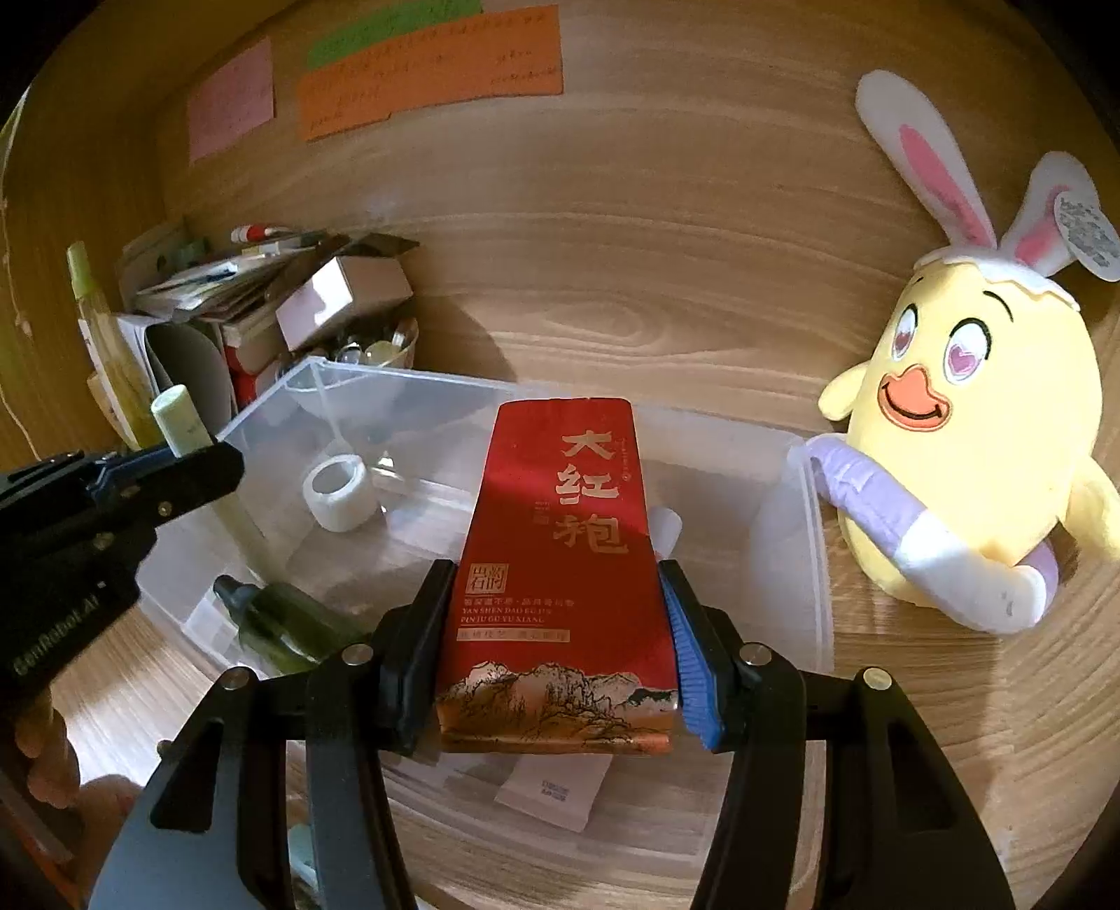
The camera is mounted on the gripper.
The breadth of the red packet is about 5 cm.
